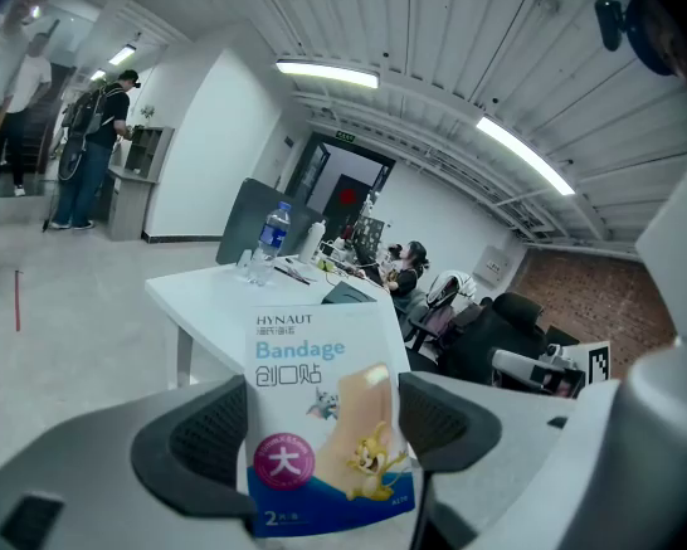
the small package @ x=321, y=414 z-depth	7.6 centimeters
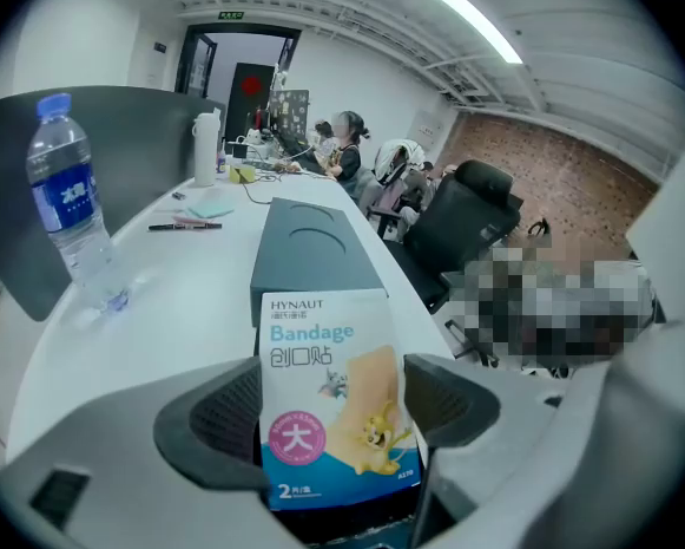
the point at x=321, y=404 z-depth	7.8 centimeters
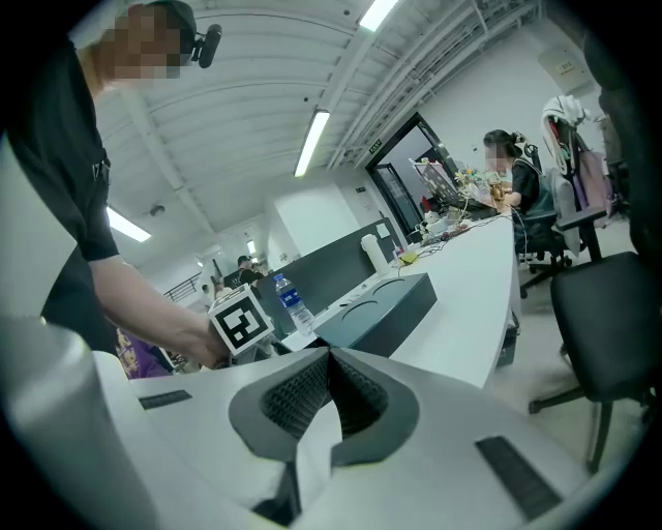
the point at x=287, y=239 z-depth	284.3 centimeters
